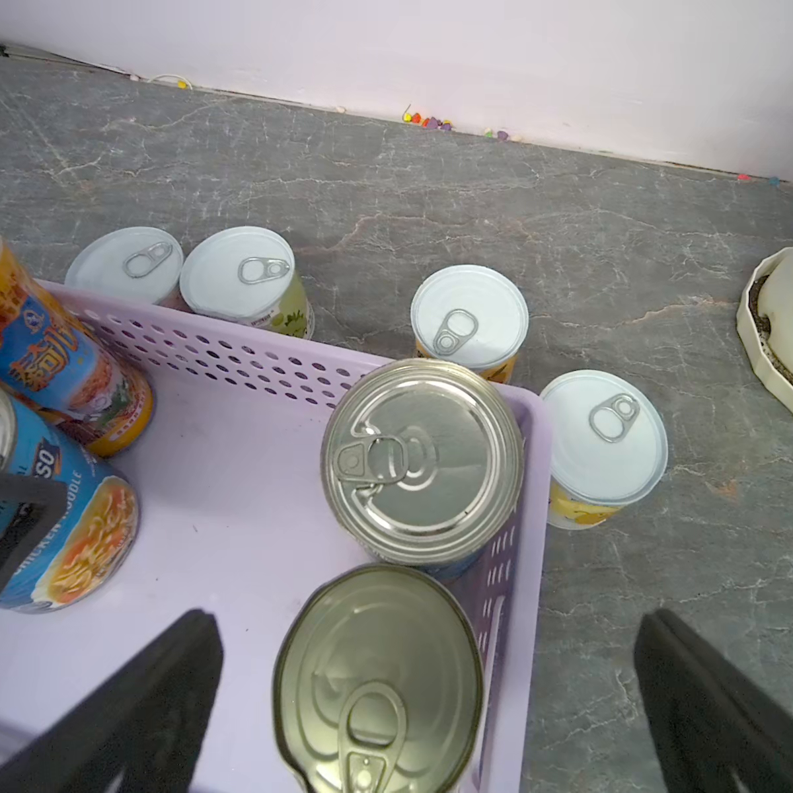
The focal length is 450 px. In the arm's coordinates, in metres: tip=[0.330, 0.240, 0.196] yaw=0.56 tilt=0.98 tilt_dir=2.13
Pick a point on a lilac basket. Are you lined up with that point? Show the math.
Lilac basket: at (232, 349)
Where the gripper would land if lowered vertically: (424, 645)
Offset right in the picture ~ -0.118 m
Offset up in the picture ~ 0.146 m
Picture right, in the arm's axes = (cos(yaw), sin(yaw)) = (cos(0.56), sin(0.56)) = (0.847, 0.531)
Picture up, in the arm's axes = (-sin(yaw), cos(yaw)) = (-0.531, 0.847)
Move = offset right * picture right + offset up * picture up = -0.118 * (0.847, 0.531) + 0.146 * (-0.531, 0.847) = (-0.177, 0.061) m
New position = tip + move = (0.330, 0.240) + (-0.177, 0.061) = (0.153, 0.301) m
Length of the move = sqrt((-0.177)**2 + 0.061**2) = 0.187 m
Lined up (within 0.02 m)? 0.187 >= 0.02, so no
